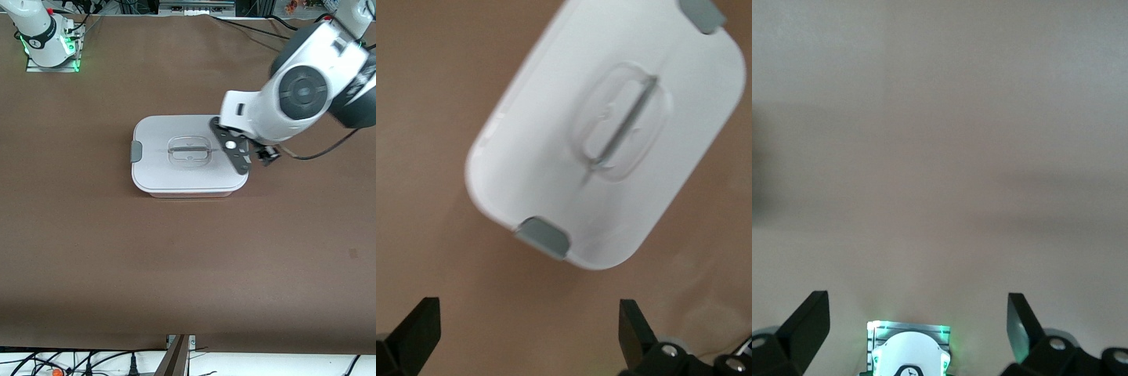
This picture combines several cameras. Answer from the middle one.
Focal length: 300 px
Is the box at (555, 141) at a distance of less than 10 centimeters from the tips of the gripper fingers? (Y/N)
N
